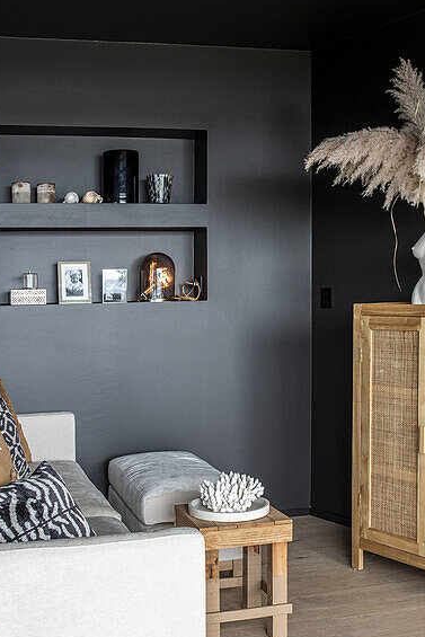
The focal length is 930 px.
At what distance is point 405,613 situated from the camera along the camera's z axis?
139 inches

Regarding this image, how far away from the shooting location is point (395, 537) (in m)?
3.93

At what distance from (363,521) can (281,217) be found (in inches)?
70.2

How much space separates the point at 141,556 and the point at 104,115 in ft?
10.1

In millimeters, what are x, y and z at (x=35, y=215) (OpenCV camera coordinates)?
(-885, -511, 4691)

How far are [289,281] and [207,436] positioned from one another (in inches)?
37.7

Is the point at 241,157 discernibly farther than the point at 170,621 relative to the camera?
Yes

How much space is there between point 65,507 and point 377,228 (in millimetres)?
2721

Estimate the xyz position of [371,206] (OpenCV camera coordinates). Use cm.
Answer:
(80, -56, 472)

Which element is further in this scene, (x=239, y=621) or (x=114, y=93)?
(x=114, y=93)

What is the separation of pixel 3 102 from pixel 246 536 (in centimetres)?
266

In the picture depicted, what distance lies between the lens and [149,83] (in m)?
4.88

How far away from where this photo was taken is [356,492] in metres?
4.15

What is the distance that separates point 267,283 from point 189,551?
293 cm

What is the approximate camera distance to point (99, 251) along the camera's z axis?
4.99 metres

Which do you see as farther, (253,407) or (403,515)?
(253,407)

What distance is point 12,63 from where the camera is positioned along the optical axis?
15.4 feet

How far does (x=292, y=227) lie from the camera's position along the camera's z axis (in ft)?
16.8

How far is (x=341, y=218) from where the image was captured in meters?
4.92

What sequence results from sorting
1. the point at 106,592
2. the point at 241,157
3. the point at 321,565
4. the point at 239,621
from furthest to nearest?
the point at 241,157 > the point at 321,565 > the point at 239,621 > the point at 106,592

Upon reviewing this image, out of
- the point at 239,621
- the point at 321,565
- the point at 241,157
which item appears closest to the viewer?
the point at 239,621

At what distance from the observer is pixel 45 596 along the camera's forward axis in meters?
2.15

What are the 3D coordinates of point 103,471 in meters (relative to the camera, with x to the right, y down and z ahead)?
(-0.57, 0.80, 4.85)
